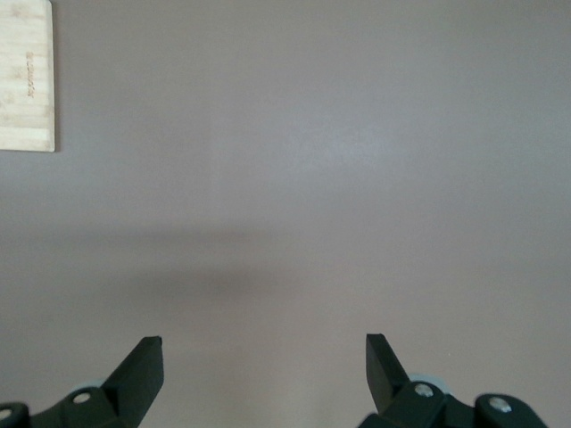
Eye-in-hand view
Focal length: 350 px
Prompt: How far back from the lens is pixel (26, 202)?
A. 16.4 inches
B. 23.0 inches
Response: B.

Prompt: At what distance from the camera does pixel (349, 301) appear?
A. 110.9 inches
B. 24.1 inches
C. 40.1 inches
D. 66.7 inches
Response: B.

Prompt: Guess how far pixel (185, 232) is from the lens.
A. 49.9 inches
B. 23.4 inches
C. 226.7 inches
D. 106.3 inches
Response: B.

